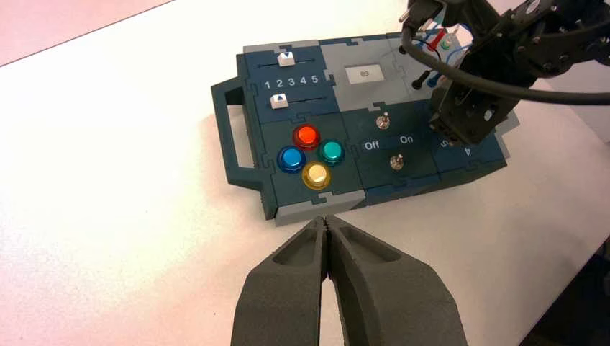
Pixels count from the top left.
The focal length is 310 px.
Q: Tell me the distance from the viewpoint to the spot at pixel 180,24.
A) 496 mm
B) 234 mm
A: A
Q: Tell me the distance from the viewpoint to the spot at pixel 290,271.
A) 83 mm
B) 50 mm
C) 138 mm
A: A
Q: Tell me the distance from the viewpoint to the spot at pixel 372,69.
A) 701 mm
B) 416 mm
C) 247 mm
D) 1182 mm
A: B
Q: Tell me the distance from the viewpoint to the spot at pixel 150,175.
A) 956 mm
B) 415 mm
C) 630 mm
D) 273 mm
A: B
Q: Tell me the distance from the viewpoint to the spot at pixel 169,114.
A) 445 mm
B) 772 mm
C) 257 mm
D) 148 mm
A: A
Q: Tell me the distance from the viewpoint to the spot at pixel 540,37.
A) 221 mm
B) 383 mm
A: A
